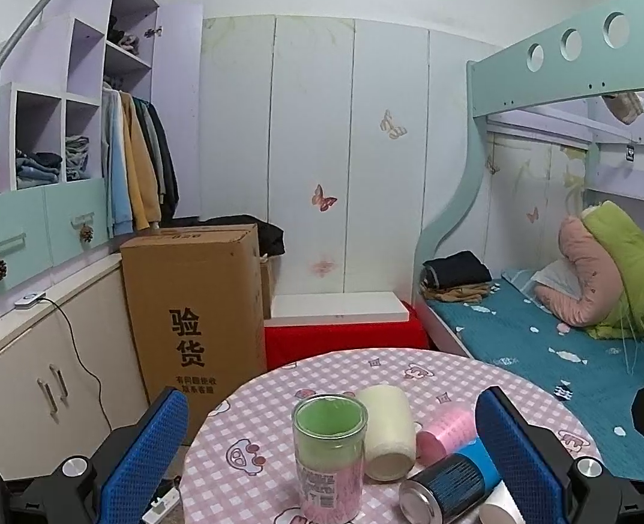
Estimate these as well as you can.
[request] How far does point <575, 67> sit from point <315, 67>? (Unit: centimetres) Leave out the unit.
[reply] 119.2
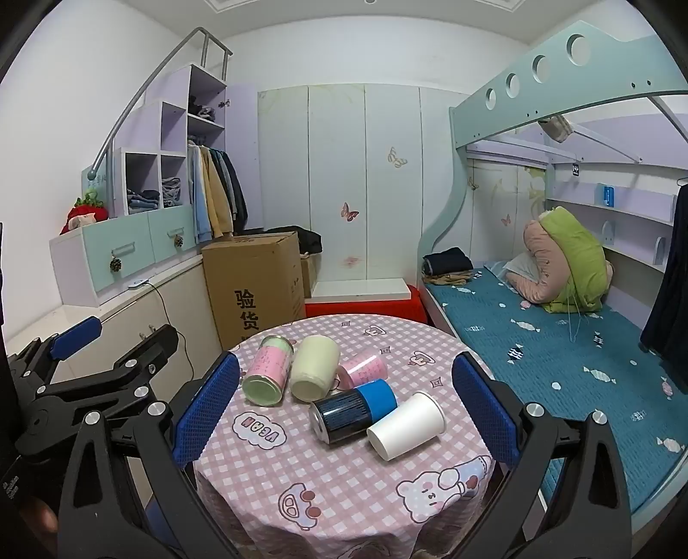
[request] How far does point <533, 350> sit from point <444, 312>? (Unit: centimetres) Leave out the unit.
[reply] 55.0
